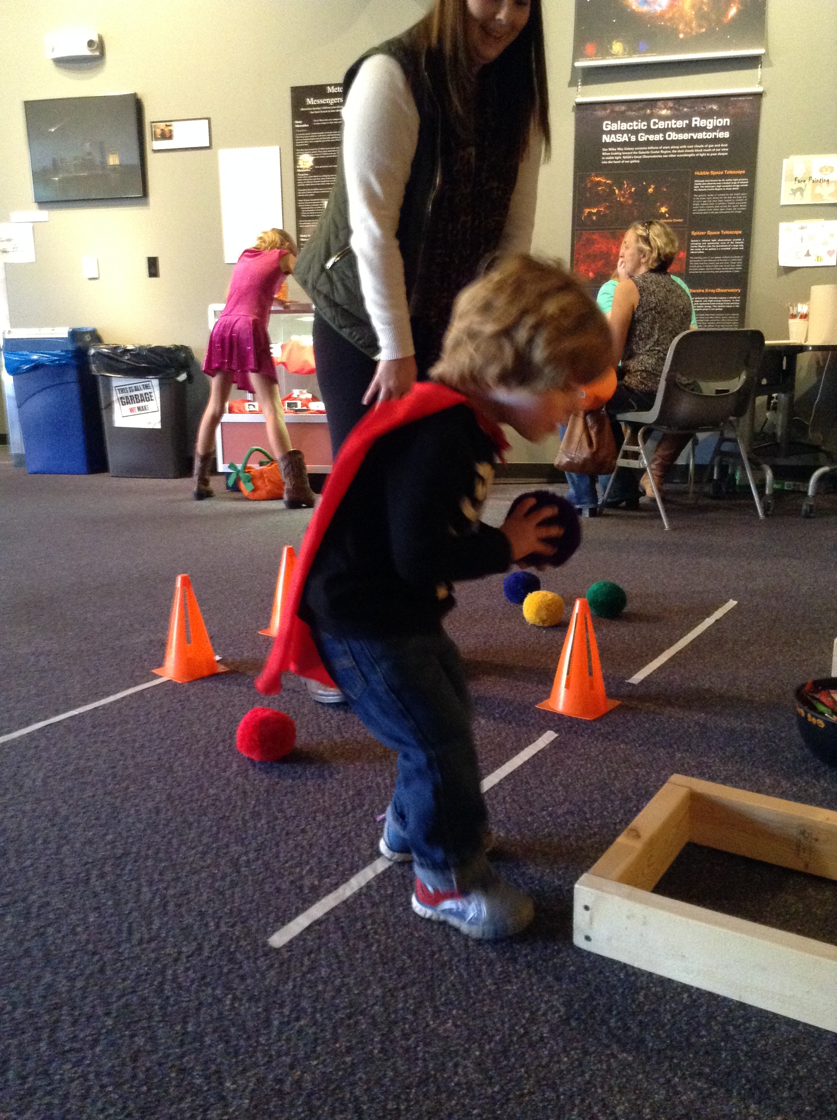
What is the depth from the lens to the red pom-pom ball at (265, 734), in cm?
151.6
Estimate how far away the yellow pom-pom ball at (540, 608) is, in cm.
229.3
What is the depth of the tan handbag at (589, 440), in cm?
327.0
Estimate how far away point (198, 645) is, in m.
1.953
